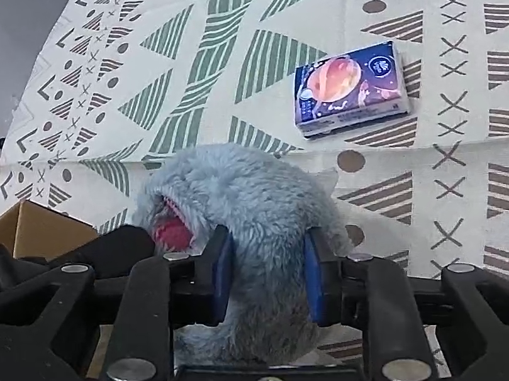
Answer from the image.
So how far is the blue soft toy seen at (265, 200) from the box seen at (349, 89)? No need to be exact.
17 cm
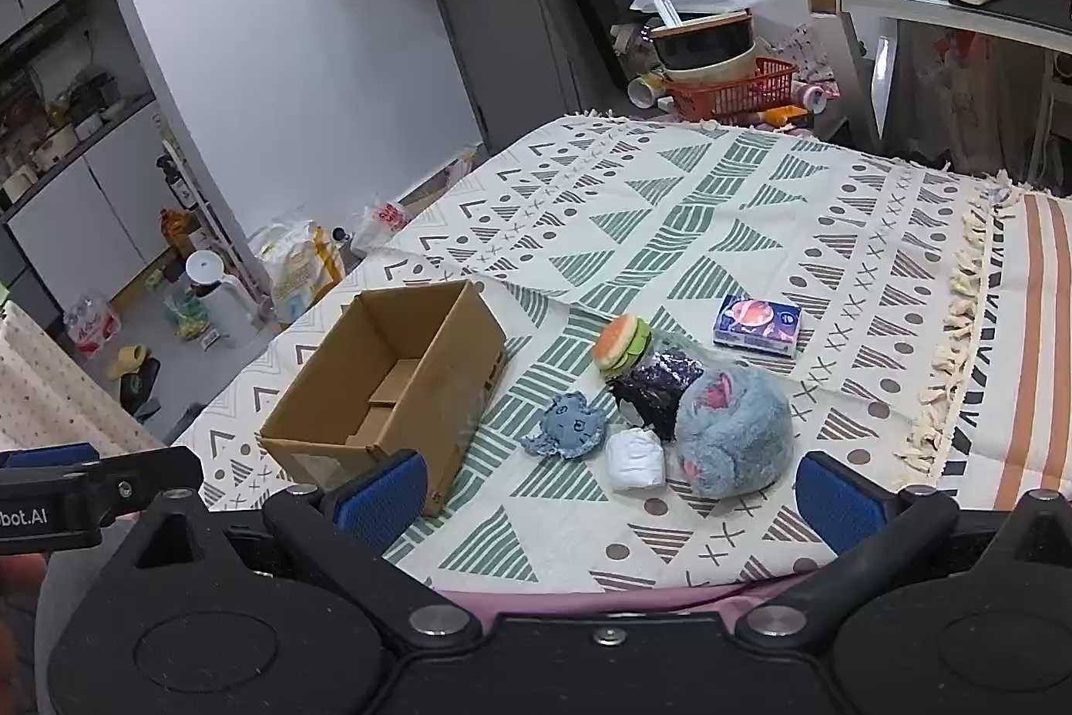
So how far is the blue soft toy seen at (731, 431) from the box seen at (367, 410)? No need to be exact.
39 cm
